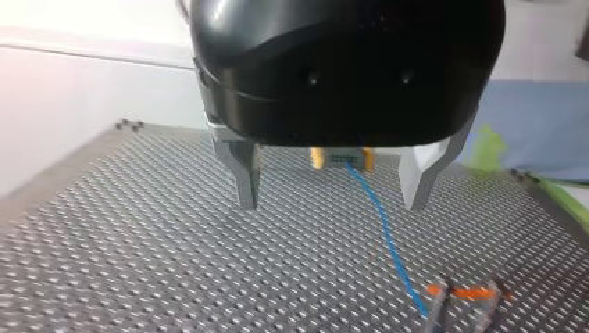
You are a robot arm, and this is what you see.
I want the one farther from the camera, the spot at (509, 228) or the spot at (124, 149). Answer in a sentence.
For the spot at (509, 228) versus the spot at (124, 149), the deeper object is the spot at (124, 149).
Seen from the camera, which is farther off, the spot at (100, 28) or the spot at (474, 189)? Answer in a sentence.
Of the spot at (100, 28) and the spot at (474, 189), the one farther from the camera is the spot at (100, 28).
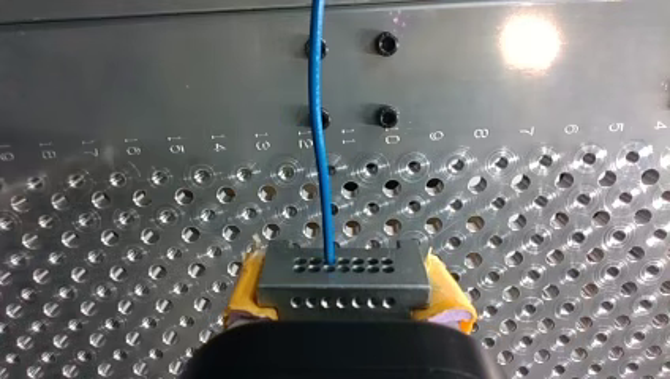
I want the one farther from the camera, the spot at (258, 38) or the spot at (531, 340). Answer in a sentence.
For the spot at (258, 38) versus the spot at (531, 340), the deeper object is the spot at (531, 340).
Seen from the camera, which is farther off, the spot at (522, 272) or the spot at (563, 38)? Answer in a sentence.
Of the spot at (522, 272) and the spot at (563, 38), the one farther from the camera is the spot at (522, 272).
